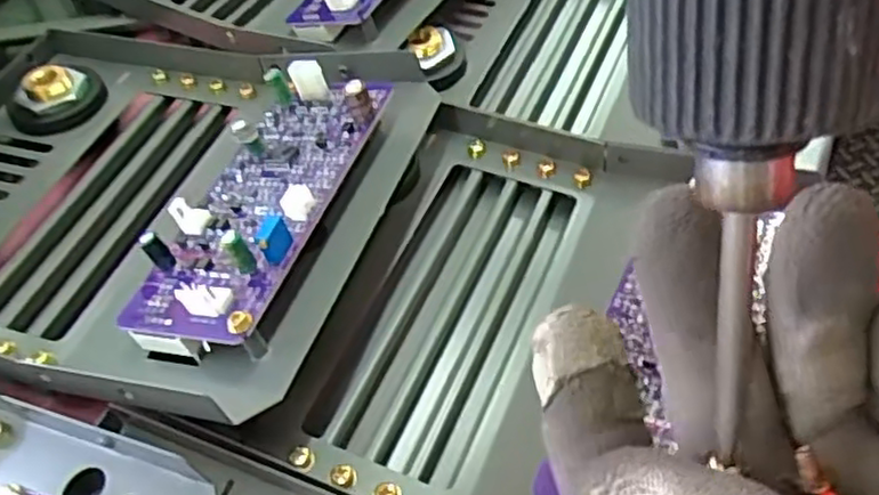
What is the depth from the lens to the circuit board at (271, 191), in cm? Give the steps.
Opposite edges: (315, 62), (169, 354)
Real size across the line of sight ≈ 10.3 cm
Apparent size = √((315 − 169)² + (354 − 62)²) = 326 px
Focal length ≈ 790 px
Distance = focal length × real size ÷ apparent size = 790 × 10.3 ÷ 326 = 25.0 cm
